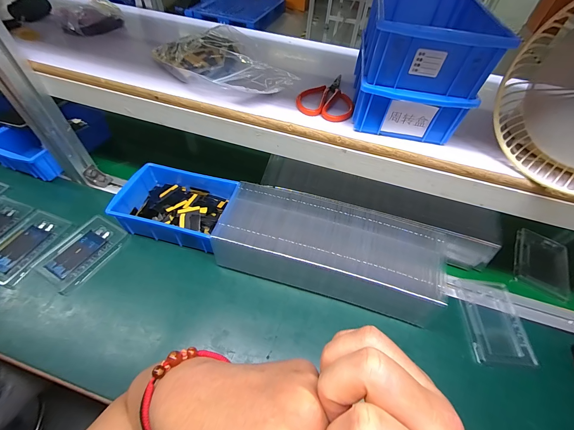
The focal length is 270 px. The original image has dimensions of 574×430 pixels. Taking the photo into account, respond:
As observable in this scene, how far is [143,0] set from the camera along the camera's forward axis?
1.917ft

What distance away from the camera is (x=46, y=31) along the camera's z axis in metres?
0.475

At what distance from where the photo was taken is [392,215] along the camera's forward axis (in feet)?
1.492

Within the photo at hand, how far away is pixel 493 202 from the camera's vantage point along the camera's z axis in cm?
34.9

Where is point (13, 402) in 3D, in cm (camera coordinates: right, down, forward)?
(-55.9, 38.5, 54.8)

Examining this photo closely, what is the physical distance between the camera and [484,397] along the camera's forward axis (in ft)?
1.239

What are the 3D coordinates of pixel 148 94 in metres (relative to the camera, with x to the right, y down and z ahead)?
(-0.196, -0.170, 0.378)

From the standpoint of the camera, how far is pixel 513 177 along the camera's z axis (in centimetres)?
32.1

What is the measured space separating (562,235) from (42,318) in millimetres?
1177

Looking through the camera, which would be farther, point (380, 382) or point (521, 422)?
point (521, 422)

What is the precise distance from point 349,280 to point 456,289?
0.225 m

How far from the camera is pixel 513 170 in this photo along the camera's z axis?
12.89 inches

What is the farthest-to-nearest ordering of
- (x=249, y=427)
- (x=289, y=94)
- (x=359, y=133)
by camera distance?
1. (x=289, y=94)
2. (x=359, y=133)
3. (x=249, y=427)

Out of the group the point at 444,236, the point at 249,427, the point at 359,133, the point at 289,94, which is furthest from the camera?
the point at 444,236

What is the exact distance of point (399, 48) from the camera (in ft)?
0.890

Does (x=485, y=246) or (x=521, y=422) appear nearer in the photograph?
(x=521, y=422)

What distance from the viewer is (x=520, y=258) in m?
0.512

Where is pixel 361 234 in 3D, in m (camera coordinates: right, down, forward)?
(0.117, 0.031, 0.422)

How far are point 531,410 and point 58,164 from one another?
90.0cm

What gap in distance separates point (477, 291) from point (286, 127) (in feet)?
1.409

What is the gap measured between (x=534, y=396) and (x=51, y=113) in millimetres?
861

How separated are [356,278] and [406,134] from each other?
0.669 ft

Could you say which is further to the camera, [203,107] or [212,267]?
[212,267]
